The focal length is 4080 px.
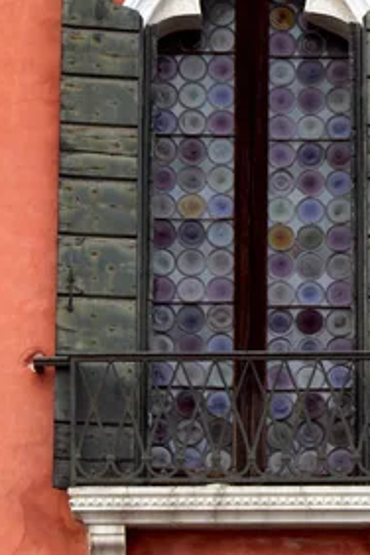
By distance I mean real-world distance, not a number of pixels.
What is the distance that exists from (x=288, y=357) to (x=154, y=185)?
1.15m

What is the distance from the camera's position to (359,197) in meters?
15.1

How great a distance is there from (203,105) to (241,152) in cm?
26

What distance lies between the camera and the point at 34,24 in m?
15.5

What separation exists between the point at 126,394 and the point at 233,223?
3.16 ft

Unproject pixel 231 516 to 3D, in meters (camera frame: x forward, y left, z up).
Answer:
(14.48, -0.16, -0.85)

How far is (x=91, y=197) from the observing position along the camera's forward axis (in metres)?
15.0

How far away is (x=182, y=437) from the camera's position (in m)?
14.9

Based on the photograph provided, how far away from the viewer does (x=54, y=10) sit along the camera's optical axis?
610 inches

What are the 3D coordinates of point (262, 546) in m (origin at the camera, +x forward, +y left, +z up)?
(14.68, -0.28, -0.96)

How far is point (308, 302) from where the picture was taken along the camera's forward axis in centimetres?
1526

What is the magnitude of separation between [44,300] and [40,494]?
75 cm

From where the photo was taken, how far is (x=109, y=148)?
1509 centimetres

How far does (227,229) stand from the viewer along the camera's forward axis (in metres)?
15.3

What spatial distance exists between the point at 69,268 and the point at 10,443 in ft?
2.21

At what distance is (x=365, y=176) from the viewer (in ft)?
49.5

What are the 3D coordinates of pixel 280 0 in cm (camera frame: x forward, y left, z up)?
(1566, -37, 106)

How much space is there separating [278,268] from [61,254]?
0.88 m
